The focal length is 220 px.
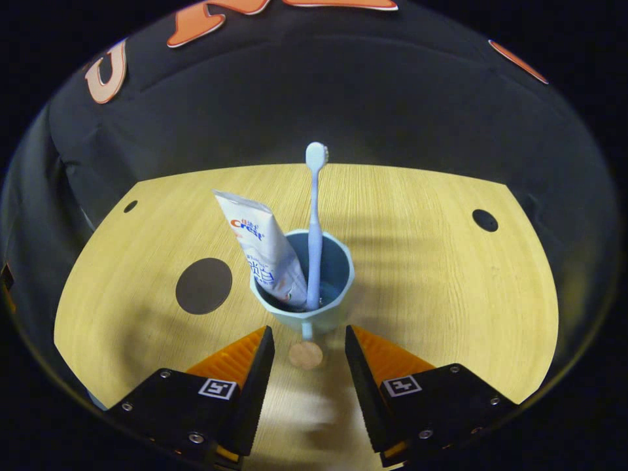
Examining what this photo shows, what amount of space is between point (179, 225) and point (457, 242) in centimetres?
46.7

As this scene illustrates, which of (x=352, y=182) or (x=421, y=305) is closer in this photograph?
(x=421, y=305)

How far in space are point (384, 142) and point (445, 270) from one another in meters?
0.249

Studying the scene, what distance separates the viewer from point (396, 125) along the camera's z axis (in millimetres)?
274

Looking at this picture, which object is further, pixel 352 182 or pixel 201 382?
pixel 352 182

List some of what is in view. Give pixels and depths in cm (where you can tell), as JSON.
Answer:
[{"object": "light blue toothbrush", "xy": [314, 216], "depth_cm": 15.4}, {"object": "white toothpaste tube", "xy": [266, 252]}, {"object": "pale blue cup", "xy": [335, 275]}, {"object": "wooden desktop", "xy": [439, 294], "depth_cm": 20.6}, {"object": "dark round coaster", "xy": [203, 285], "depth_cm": 24.7}]

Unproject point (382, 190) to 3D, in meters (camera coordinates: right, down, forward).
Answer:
(0.115, -0.086, 0.333)

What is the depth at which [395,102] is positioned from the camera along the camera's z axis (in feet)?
0.768

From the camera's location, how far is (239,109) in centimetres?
28.5

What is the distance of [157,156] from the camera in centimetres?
39.9

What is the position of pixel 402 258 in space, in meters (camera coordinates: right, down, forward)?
(0.112, 0.031, 0.246)

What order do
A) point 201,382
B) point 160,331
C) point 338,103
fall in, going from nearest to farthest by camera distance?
point 201,382, point 160,331, point 338,103

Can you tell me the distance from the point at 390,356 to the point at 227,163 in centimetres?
47.5

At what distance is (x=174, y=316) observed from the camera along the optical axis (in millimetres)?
215

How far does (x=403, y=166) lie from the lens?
352 mm

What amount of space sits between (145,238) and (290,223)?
311mm

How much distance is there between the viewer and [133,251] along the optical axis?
1.010 ft

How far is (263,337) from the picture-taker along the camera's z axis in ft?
0.408
